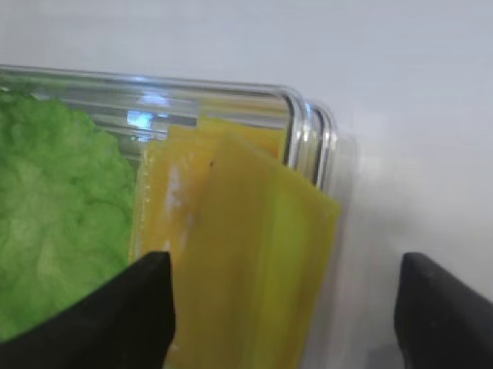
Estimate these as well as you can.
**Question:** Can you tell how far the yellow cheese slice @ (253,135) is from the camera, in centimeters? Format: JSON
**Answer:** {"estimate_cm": 17.8}

